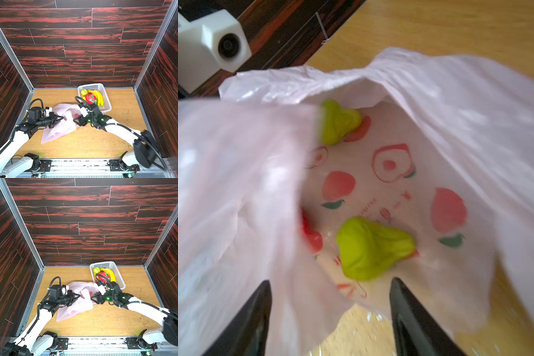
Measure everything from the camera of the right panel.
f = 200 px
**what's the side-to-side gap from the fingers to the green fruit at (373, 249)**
I'd say 5.3 centimeters to the right.

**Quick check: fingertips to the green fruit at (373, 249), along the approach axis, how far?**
10.2 centimeters along the approach axis.

